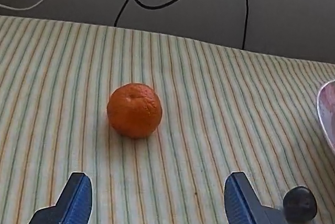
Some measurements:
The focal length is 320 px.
Confirm or deny: the lone tangerine @ (135,110) is wider than 9 cm.
=> No
